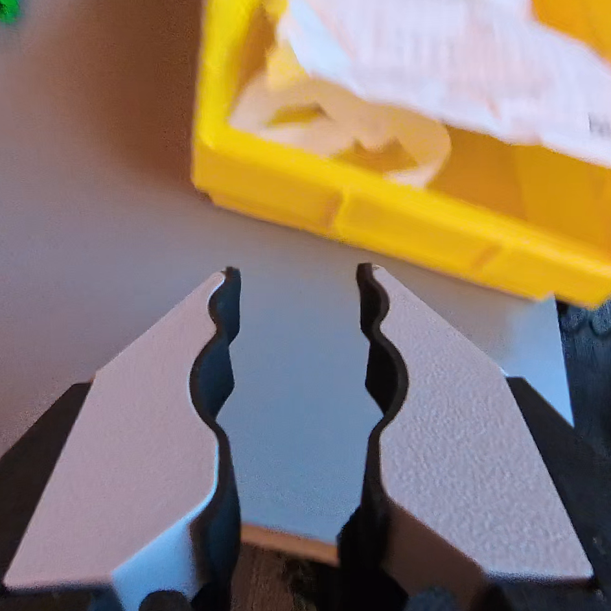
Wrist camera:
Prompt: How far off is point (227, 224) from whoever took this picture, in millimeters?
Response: 254

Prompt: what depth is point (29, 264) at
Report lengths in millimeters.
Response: 213

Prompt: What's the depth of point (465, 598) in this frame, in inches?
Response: 2.5

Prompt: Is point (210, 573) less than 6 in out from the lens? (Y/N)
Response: Y

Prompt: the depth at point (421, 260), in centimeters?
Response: 25.8

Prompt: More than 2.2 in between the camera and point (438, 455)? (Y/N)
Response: Y

